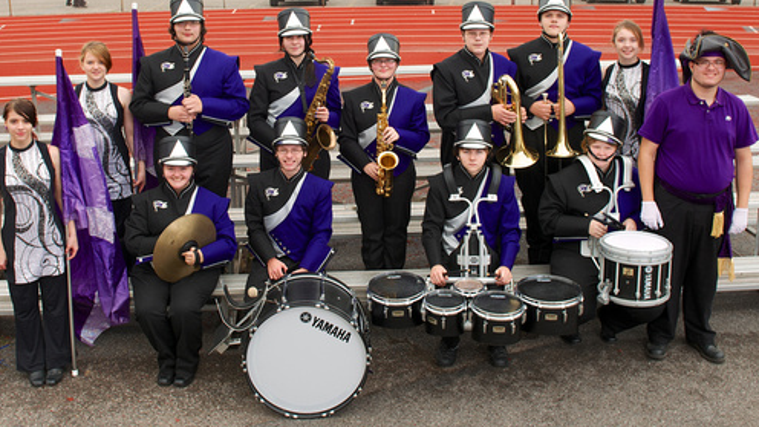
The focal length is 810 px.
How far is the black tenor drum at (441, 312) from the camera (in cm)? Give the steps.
Edge pixels: (443, 288), (443, 337)
Real span ~ 29.4 cm
Span in the image = 337 - 288 = 49 px
Depth = focal length * real span / span in the image = 810 * 29.4 / 49 = 486.0 cm
